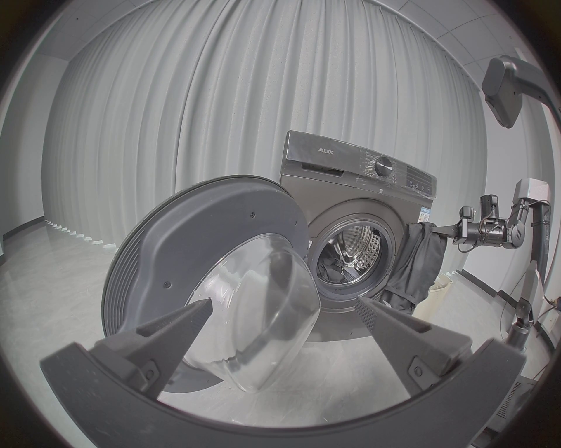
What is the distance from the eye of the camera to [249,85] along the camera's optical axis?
718 mm

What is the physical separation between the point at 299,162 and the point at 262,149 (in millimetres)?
583

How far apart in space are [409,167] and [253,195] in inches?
21.25

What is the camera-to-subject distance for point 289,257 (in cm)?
26.4

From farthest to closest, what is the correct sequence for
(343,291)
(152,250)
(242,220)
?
(343,291) → (242,220) → (152,250)

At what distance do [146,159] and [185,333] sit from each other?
1.227m

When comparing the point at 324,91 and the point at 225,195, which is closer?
the point at 225,195

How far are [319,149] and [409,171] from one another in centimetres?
33.4

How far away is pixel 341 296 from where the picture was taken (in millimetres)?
538

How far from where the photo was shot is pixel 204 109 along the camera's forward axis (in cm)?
74.4

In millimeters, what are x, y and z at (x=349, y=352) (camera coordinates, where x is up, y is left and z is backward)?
(-634, -335, -557)

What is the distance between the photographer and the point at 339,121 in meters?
0.812

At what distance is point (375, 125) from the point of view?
0.826m

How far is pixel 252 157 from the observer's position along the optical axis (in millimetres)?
877

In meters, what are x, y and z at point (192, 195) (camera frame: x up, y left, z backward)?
(0.029, 0.092, -0.144)

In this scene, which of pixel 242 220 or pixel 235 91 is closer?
pixel 242 220

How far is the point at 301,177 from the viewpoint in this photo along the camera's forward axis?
408mm

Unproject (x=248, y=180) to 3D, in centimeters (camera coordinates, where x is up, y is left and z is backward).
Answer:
(5.8, 4.3, -19.5)

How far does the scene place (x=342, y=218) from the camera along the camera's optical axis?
455mm

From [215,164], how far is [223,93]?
1.538ft

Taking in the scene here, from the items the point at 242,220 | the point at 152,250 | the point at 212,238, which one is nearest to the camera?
the point at 152,250

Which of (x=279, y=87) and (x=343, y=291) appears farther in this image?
(x=279, y=87)

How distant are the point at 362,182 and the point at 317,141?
0.579ft
